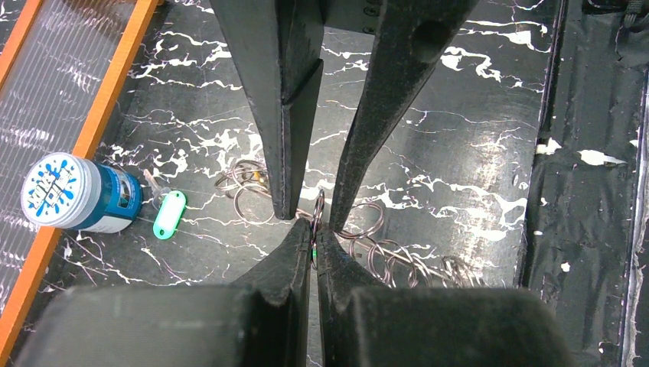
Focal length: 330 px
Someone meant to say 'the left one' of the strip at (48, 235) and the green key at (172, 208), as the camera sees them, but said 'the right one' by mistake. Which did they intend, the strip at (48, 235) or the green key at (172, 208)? the strip
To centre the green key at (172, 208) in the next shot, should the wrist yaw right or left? left
